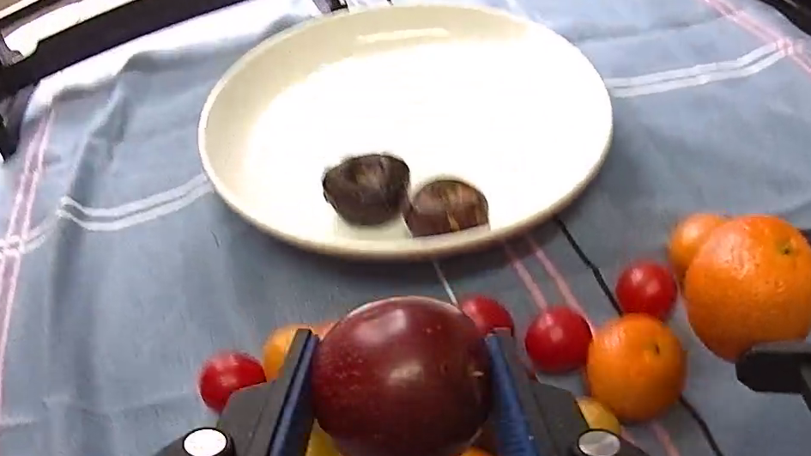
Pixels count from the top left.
Between the round white ceramic plate @ (481, 97) and the wrinkled dark brown fruit @ (366, 190), which is nearer the lens?
wrinkled dark brown fruit
Tell me how wide the wrinkled dark brown fruit @ (366, 190) is. Report lengths in centimeters.
4.3
Range to the round orange @ (753, 283) in centimeters?
11.6
